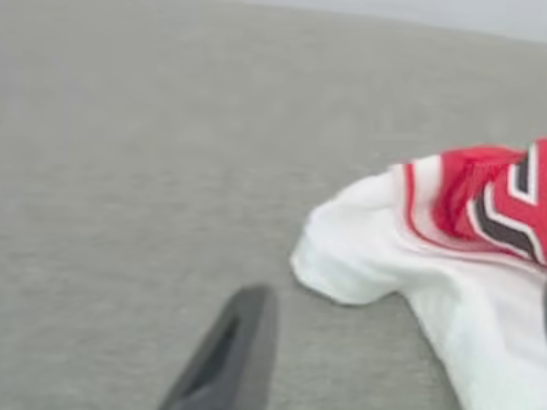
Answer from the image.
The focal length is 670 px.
Query: What is the distance between the camera and the spot at pixel <291, 37>? Use cm.
Result: About 40.5 centimetres.
Query: i need the depth for the spot at pixel <494, 48>
Use cm.
Result: Estimated at 38.6 centimetres.
Query: Camera-to-spot at pixel <133, 283> range? Use cm.
Result: 26.0 centimetres from the camera.
Query: How far away from the viewer does the spot at pixel <383, 357> sit? Use cm.
Result: Close to 22.3 centimetres.
Query: In this picture, how far from the camera is the spot at pixel <330, 171>? Use cm.
Result: It's about 29.9 centimetres away.
